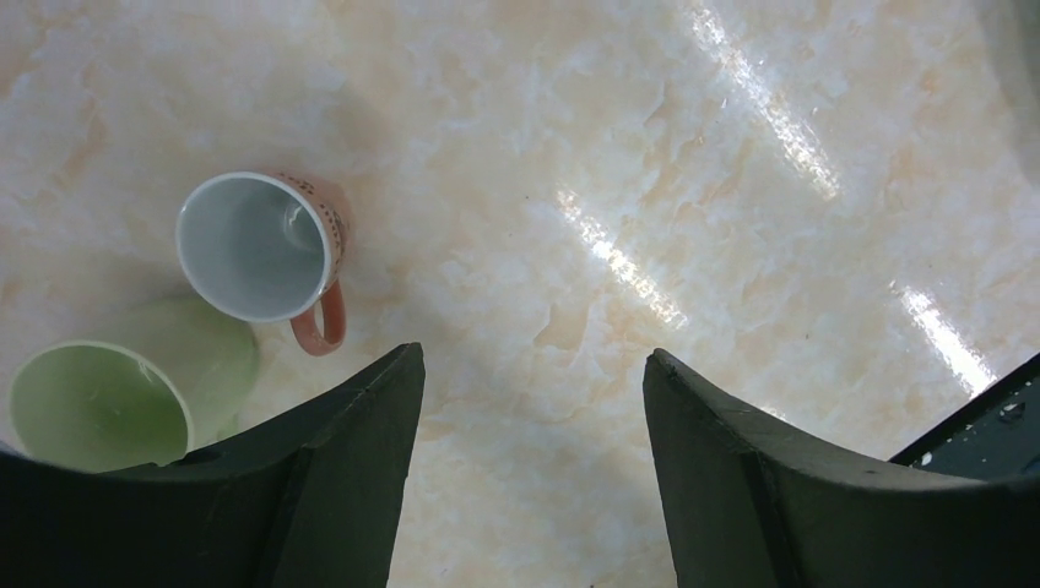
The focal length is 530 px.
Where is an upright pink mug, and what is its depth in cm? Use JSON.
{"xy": [260, 245], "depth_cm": 27.6}
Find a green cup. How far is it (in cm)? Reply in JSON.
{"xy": [97, 406], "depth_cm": 29.0}
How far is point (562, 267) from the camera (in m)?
0.332
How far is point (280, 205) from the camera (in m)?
0.312
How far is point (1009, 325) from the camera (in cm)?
35.5
